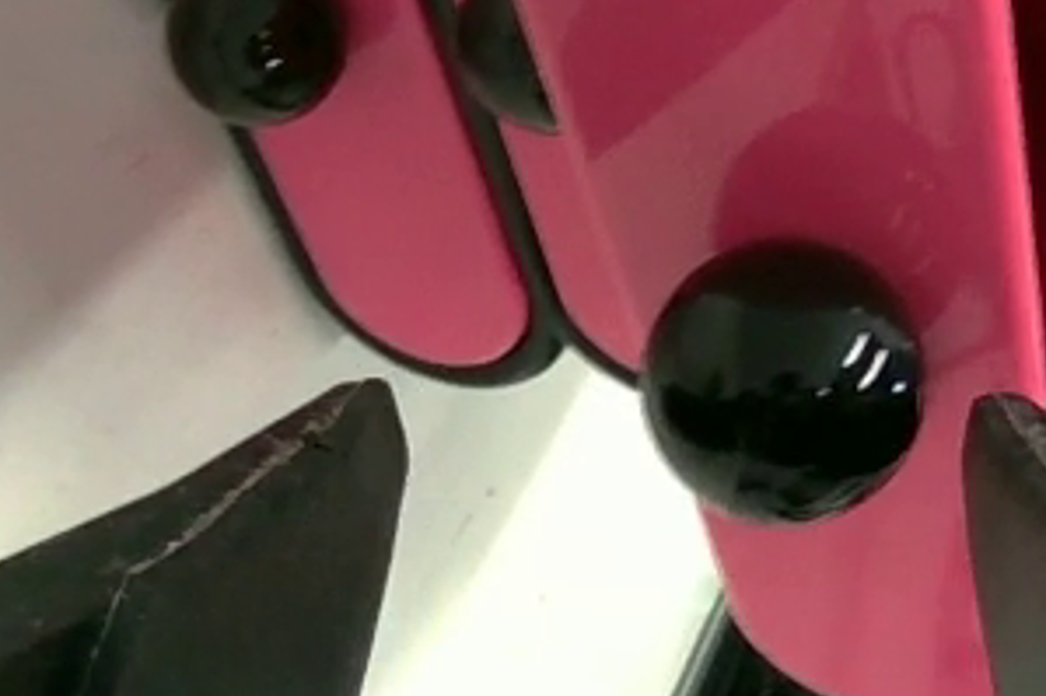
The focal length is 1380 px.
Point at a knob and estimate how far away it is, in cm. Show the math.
Position in the image: (788, 358)
Endpoints: (641, 384), (921, 384)
Apparent span = 921 - 641 = 280 px
True span ≈ 2.9 cm
Distance from the camera = focal length · true span / apparent span = 1380 · 2.9 / 280 = 14.3 cm
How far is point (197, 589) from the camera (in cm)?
9.6
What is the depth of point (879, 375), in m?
0.139
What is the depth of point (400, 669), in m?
0.346
